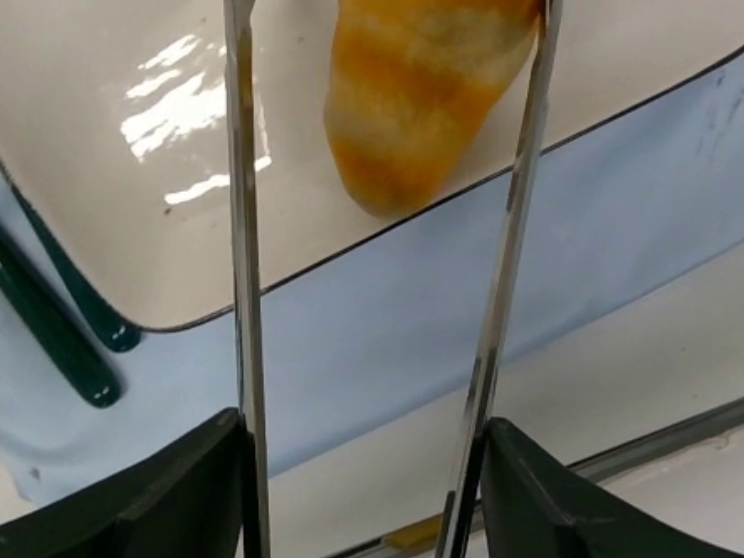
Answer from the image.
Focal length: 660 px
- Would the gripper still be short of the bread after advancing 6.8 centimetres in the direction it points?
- Yes
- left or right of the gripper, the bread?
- Right
